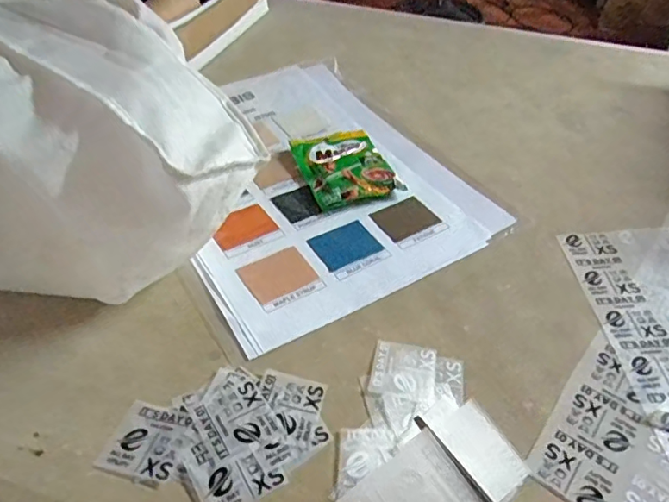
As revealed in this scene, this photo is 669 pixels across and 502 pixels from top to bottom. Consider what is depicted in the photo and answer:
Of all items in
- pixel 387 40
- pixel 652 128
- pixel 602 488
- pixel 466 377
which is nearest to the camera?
pixel 602 488

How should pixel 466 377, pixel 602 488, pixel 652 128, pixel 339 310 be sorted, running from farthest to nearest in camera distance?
1. pixel 652 128
2. pixel 339 310
3. pixel 466 377
4. pixel 602 488

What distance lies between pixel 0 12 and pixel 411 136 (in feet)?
1.20

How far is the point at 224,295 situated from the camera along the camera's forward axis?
0.38 m

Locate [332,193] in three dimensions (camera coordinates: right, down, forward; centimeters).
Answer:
(-0.2, -5.0, 45.1)

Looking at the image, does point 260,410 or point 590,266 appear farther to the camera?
point 590,266

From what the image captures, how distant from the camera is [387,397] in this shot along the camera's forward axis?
32.1 cm

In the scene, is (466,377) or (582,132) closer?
(466,377)

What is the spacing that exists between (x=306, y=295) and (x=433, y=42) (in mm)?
470

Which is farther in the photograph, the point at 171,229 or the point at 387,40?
the point at 387,40

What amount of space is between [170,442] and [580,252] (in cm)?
33.5

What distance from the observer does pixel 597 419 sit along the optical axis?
12.31 inches

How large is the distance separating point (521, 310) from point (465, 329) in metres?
0.05

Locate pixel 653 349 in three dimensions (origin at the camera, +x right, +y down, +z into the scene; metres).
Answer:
(0.218, 0.067, 0.348)

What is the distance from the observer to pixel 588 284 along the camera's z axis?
1.292ft

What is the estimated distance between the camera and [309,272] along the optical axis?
398 millimetres

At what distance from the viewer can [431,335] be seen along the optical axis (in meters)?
0.36

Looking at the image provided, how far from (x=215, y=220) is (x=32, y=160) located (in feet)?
0.34

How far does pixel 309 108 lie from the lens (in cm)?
56.6

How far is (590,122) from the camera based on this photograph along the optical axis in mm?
565

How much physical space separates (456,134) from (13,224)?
0.41 m

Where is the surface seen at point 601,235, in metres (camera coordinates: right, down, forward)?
(0.225, -0.013, 0.430)

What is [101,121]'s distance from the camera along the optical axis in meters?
0.29
